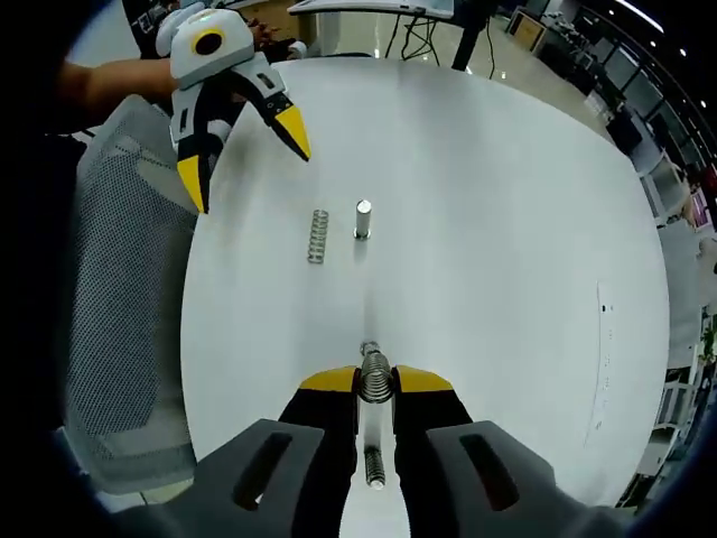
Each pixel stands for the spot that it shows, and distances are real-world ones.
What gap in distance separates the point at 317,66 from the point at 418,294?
0.440 m

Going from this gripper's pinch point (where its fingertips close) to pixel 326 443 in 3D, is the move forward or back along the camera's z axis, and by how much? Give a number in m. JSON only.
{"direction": "back", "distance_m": 0.073}

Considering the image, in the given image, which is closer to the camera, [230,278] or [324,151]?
[230,278]

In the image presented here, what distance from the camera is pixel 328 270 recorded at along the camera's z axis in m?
0.222

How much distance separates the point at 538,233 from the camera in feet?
0.816

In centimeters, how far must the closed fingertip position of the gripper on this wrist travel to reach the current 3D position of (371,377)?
1.5

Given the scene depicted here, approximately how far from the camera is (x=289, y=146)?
0.559ft

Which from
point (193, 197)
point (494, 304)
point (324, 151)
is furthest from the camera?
point (324, 151)

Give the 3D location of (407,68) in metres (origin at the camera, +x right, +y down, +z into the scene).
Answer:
(0.077, -0.376, 0.332)

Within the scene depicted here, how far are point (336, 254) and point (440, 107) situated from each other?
0.290 meters

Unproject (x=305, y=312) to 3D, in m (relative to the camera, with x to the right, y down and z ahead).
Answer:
(-0.057, 0.042, 0.210)

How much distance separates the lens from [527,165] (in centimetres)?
28.1

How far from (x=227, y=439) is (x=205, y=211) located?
0.226 m

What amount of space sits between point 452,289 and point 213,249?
0.841 feet

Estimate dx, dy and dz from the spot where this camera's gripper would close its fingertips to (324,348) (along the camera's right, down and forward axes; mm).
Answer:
(-42, 12, 76)

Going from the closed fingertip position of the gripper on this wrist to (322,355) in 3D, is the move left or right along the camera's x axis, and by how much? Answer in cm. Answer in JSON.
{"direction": "left", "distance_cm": 4.4}

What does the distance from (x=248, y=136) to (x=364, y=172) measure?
0.183m

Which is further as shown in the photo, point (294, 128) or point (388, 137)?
point (388, 137)

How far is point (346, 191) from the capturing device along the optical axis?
0.809ft

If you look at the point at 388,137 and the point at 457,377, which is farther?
the point at 388,137

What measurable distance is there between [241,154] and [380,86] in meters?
0.242

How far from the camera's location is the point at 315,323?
0.208m

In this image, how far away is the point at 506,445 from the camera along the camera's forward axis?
41 millimetres

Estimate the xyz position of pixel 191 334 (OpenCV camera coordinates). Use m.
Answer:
(-0.189, 0.073, 0.196)

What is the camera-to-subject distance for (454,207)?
0.248m

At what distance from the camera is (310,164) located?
25.5 cm

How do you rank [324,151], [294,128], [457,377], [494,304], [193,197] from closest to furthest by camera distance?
[193,197]
[294,128]
[457,377]
[494,304]
[324,151]
